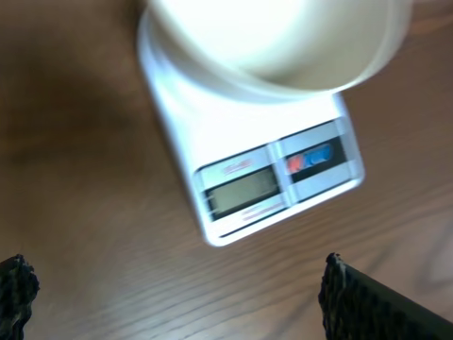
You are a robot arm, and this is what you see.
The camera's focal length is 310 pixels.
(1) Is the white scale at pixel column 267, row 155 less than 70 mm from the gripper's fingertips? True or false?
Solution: False.
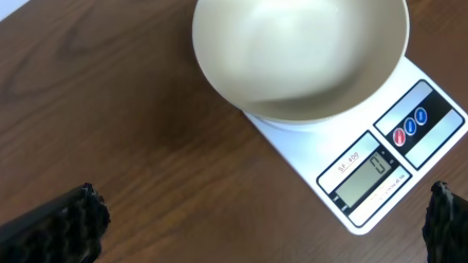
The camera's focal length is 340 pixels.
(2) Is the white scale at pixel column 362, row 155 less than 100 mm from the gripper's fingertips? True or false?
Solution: False.
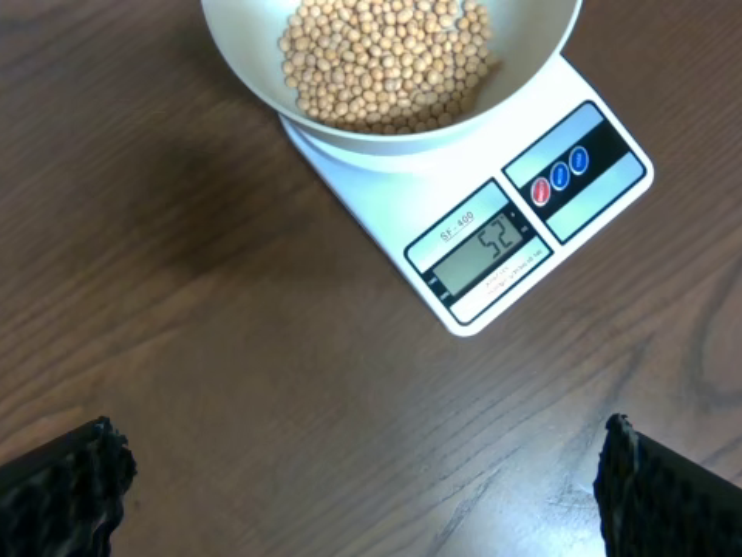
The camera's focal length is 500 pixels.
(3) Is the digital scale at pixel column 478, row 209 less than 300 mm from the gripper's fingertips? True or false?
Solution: True.
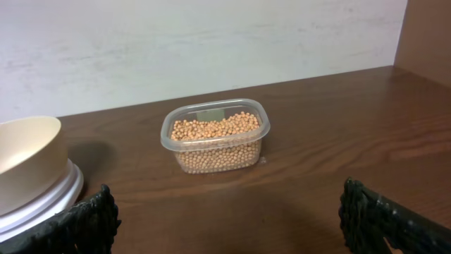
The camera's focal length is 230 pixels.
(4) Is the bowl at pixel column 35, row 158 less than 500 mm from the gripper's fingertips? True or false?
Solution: True.
